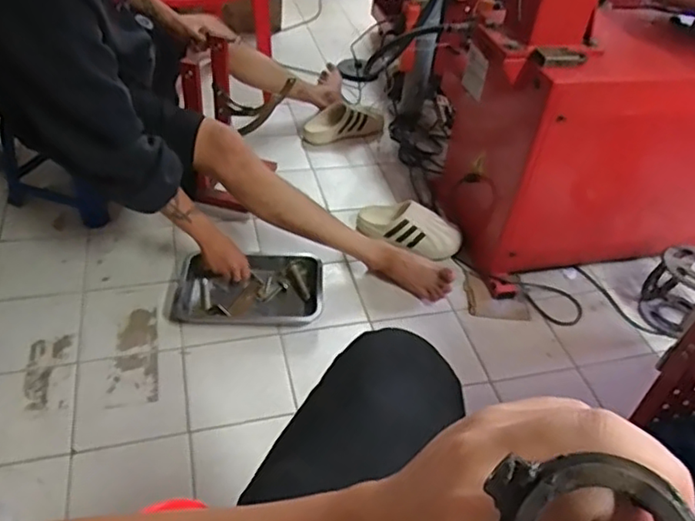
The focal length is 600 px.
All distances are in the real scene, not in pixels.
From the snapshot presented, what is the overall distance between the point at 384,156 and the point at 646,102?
679mm

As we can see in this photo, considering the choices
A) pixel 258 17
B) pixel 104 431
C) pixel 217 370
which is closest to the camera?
pixel 104 431

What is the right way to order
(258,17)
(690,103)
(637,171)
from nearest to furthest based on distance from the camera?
(690,103), (637,171), (258,17)

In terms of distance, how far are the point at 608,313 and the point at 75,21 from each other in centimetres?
121.2

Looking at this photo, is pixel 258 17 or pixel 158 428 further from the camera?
pixel 258 17

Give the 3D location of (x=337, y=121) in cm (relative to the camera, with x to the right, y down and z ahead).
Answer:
(-3.0, -40.2, 173.2)

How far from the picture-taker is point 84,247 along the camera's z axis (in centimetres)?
138.3

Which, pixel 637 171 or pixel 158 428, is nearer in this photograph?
pixel 158 428

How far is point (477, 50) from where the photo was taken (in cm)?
126.2

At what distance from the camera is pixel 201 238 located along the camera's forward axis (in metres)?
1.240

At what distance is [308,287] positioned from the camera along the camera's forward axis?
4.329ft

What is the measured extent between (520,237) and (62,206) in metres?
1.082

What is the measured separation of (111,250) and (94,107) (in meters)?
0.376

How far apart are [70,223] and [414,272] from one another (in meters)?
0.818

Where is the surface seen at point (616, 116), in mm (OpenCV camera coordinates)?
(638, -342, 1427)

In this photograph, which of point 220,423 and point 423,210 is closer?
point 220,423

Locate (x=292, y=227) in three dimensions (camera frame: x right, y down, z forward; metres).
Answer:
(-0.117, -0.071, 1.280)

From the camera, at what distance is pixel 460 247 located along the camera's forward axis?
4.715 ft

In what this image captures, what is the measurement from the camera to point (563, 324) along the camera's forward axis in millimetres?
1315

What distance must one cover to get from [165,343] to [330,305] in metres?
0.346

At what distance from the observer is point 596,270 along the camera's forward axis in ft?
4.766

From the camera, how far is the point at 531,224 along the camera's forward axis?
1402 mm

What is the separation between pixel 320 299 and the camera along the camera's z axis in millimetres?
1294
